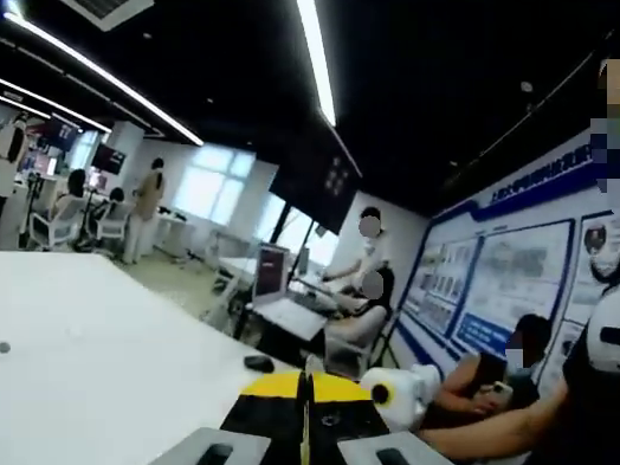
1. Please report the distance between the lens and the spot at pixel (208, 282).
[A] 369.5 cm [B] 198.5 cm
[A] 369.5 cm
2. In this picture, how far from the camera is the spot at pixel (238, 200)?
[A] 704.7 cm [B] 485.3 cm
[B] 485.3 cm
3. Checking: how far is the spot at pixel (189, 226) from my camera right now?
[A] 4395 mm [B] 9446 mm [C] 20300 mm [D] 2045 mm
[A] 4395 mm
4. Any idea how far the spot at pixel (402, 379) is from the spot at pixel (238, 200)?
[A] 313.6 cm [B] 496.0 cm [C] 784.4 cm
[B] 496.0 cm
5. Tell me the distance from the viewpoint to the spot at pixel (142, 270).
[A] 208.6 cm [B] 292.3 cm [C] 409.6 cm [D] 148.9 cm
[B] 292.3 cm
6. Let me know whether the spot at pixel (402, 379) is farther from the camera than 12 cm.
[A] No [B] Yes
[B] Yes
